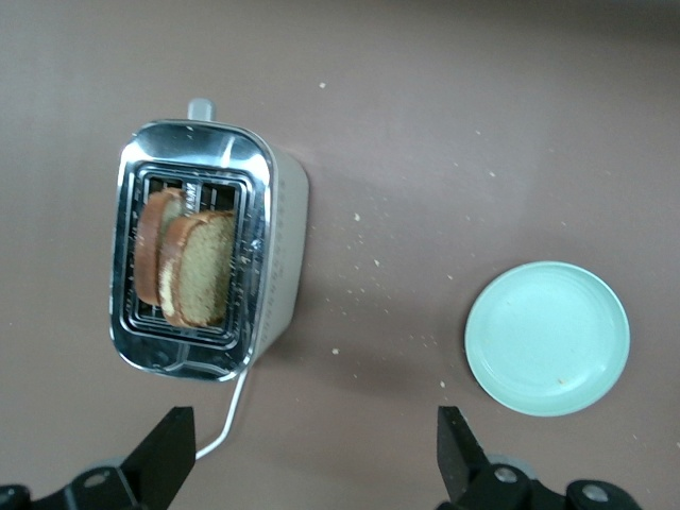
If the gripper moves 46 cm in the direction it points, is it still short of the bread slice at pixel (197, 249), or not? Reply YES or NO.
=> NO
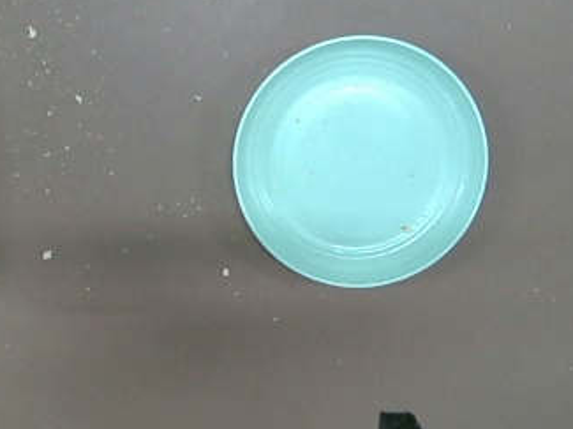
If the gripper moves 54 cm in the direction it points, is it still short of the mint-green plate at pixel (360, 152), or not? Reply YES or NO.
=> NO
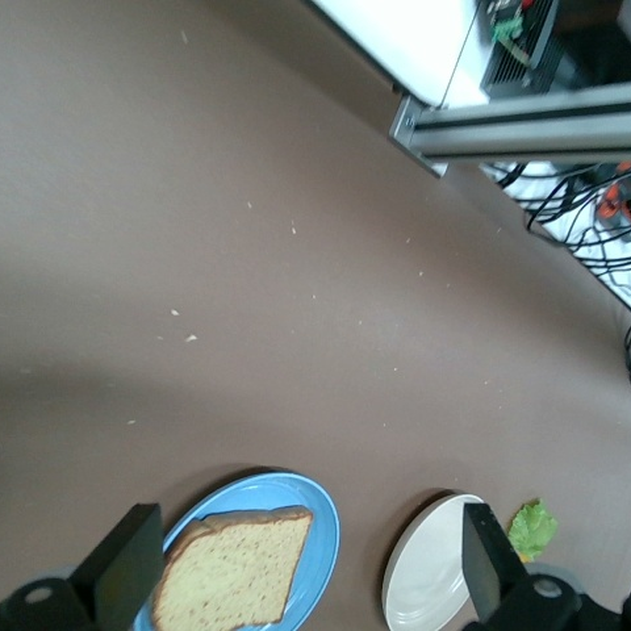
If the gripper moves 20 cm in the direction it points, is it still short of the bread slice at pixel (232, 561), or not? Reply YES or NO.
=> YES
